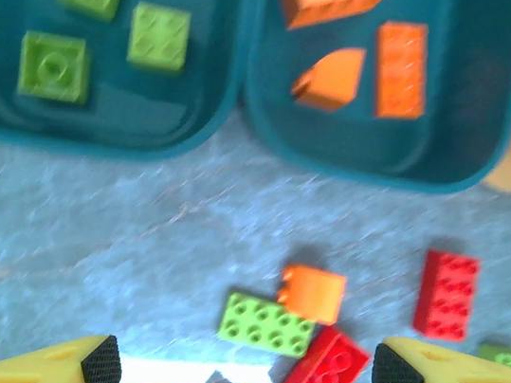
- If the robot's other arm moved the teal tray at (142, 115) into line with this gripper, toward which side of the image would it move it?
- Right.
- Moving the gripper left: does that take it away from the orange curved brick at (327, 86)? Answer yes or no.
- Yes.
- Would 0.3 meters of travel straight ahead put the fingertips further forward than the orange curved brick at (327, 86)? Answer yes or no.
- Yes.
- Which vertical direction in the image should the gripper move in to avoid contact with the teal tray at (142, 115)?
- Down.
